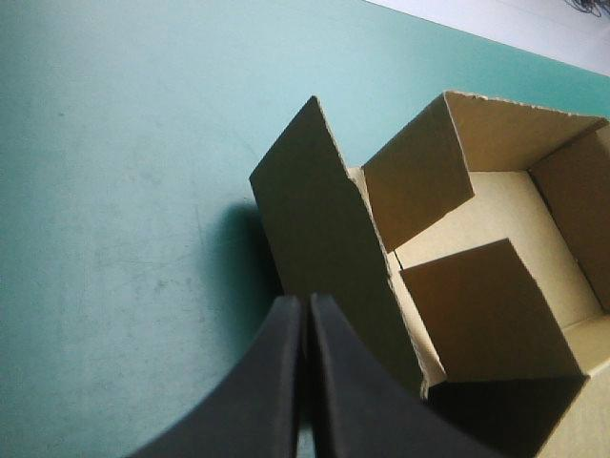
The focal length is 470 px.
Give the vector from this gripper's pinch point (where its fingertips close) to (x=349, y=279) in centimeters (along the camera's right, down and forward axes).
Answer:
(2.6, 1.1, 14.9)

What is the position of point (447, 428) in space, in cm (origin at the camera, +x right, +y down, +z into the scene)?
(2.0, 3.1, 6.5)

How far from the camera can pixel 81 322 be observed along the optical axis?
0.932 ft

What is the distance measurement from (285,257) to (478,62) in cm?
50.9

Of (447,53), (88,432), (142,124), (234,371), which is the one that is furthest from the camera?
(447,53)

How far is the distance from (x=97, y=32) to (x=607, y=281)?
22.46 inches

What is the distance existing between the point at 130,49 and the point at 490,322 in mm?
355

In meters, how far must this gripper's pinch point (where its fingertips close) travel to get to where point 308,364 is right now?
0.011

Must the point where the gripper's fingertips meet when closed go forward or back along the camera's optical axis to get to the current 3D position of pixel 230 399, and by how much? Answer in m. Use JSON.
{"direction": "back", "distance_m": 0.047}

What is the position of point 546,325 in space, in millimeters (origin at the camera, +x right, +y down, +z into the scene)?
(144, 71, 280)

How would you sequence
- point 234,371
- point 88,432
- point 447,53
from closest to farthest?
point 234,371 → point 88,432 → point 447,53

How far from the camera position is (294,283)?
0.316m

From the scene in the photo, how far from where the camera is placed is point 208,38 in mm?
455

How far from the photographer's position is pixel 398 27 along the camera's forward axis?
0.629 meters

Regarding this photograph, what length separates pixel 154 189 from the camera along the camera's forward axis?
13.77 inches

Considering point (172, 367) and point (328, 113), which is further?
point (328, 113)

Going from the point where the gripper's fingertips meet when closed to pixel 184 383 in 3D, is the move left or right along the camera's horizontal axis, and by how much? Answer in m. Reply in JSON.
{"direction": "left", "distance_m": 0.073}

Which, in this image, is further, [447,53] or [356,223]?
[447,53]

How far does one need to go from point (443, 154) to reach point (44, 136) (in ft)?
0.899

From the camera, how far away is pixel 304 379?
0.367ft

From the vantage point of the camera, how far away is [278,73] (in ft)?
1.562

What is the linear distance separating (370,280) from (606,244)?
1.318 feet

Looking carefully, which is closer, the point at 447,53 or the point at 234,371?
the point at 234,371

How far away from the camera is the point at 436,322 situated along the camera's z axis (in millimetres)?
343

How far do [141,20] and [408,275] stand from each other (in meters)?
0.322

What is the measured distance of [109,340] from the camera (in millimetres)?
286

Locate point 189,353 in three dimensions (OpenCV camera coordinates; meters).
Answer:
(-0.071, 0.095, 0.302)
